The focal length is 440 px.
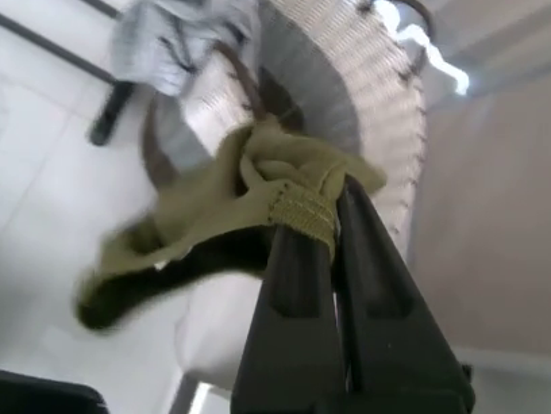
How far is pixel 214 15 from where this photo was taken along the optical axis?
464mm

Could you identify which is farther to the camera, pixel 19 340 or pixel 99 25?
pixel 99 25

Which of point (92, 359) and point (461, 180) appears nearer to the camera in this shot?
point (92, 359)

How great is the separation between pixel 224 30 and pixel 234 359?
717 millimetres

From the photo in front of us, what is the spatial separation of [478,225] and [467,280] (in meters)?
0.155

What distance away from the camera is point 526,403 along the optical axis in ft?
3.200

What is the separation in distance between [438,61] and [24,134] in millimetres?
1331

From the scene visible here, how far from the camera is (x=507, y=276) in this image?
1.051 meters

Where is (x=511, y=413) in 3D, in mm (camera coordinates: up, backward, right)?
(-481, -1012, 550)

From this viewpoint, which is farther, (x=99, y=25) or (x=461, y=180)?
(x=461, y=180)

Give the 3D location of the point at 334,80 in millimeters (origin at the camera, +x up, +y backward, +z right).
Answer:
(244, -835, 113)

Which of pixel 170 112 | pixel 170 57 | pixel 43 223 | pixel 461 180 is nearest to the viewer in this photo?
pixel 170 57

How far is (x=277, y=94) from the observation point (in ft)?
3.110

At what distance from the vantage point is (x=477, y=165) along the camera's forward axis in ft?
4.070

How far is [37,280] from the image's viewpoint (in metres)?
0.801

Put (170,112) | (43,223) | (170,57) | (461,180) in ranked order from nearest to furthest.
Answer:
(170,57)
(170,112)
(43,223)
(461,180)

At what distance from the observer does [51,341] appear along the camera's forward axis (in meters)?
0.801

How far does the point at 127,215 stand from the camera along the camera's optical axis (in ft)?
2.936

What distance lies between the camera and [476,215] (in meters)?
1.179

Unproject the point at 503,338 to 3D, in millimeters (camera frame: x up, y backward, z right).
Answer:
(-305, -1001, 526)

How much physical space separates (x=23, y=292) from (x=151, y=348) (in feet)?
0.852

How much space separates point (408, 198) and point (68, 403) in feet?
1.701

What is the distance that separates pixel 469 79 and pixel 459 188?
0.537m
